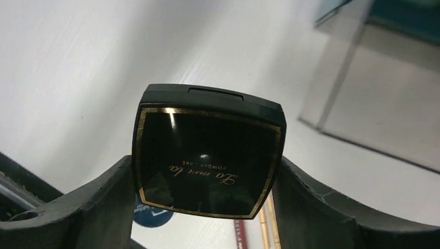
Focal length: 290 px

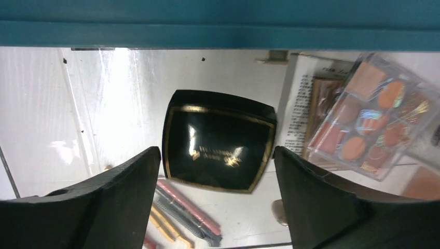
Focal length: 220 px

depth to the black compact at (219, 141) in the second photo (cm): 13.2
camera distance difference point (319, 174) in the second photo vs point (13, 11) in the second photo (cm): 2.2
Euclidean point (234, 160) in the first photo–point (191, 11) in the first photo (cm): 26.9
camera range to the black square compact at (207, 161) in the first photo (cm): 12.9
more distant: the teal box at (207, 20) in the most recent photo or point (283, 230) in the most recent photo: point (283, 230) in the most recent photo
